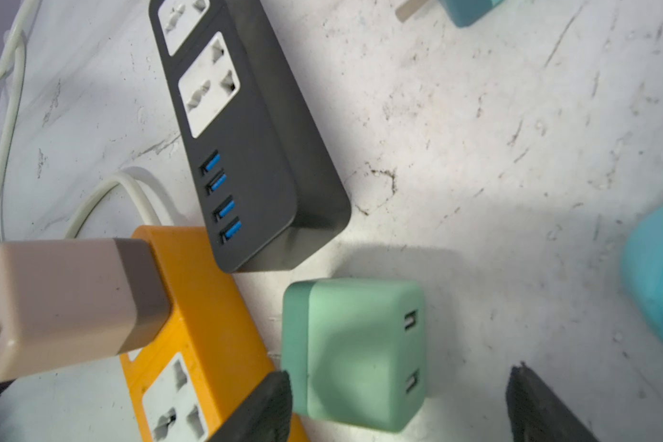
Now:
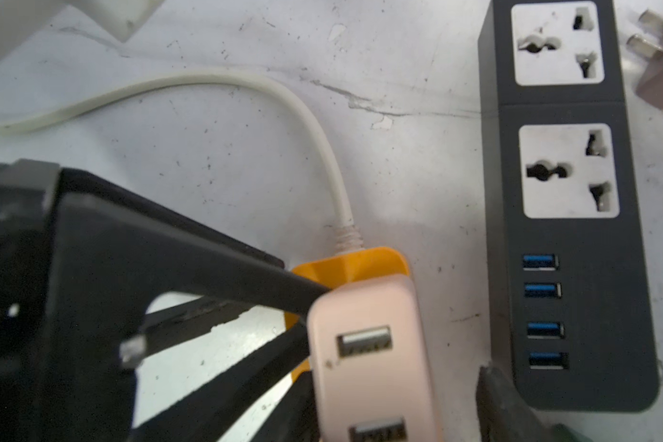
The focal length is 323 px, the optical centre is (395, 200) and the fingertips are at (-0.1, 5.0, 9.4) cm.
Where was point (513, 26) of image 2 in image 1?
[161, 22]
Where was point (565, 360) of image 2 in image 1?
[242, 222]
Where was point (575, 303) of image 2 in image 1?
[233, 174]
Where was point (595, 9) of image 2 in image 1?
out of view
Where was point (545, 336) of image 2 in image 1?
[228, 213]
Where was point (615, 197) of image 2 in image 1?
[235, 76]
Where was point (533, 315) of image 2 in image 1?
[215, 204]
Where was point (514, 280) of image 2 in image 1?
[200, 189]
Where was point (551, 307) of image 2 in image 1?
[223, 188]
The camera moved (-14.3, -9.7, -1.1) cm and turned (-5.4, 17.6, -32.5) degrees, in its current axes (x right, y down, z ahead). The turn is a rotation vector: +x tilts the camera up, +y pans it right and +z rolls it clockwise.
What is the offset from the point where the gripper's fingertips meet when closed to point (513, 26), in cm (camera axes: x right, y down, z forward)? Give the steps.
Same point in image 1: (161, 22)
Lens distortion: small
Without the rotation = (161, 22) rotated by (5.4, -17.6, 32.5) degrees = (153, -250)
Disparity in x = 153 - 513 = -360 px
Pixels from centre = 153 - 395 = -242 px
Depth = (focal length * move right - pixels from centre * move ahead) / disparity = (323 * (-14.3) - (-242) * (-1.1)) / (-360) = (-4618.9 - 266.2) / (-360) = -4885.1 / (-360) = 13.6 cm
Right of the camera ~ 5.0 cm
Down from the camera ~ -6.9 cm
From the fingertips = (right, down, depth) - fingertips = (5.0, -6.9, 13.6) - (-0.1, 5.0, 9.4) = (5.1, -11.9, 4.2) cm
Between the fingers? no
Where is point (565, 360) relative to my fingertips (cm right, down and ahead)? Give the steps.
Same point in image 1: (242, 222)
Lens distortion: small
Without the rotation = (242, 222) rotated by (5.4, -17.6, 32.5) degrees = (123, 56)
Disparity in x = 123 - 565 = -442 px
Pixels from centre = 123 - 395 = -272 px
Depth = (focal length * move right - pixels from centre * move ahead) / disparity = (323 * (-14.3) - (-272) * (-1.1)) / (-442) = (-4618.9 - 299.2) / (-442) = -4918.1 / (-442) = 11.1 cm
Right of the camera ~ 5.9 cm
Down from the camera ~ 5.1 cm
From the fingertips = (right, down, depth) - fingertips = (5.9, 5.1, 11.1) - (-0.1, 5.0, 9.4) = (6.0, 0.1, 1.7) cm
Between the fingers? no
